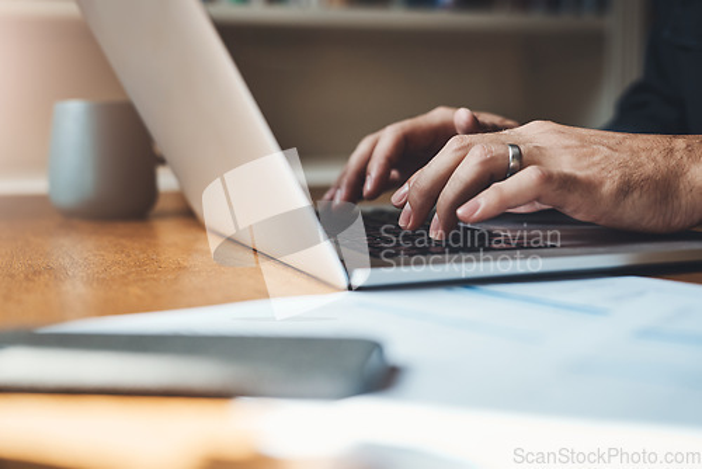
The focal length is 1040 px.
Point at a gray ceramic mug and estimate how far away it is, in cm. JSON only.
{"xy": [101, 160], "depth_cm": 82.6}
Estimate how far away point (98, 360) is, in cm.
44.8
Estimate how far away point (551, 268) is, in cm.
56.4
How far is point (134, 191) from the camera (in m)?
0.841
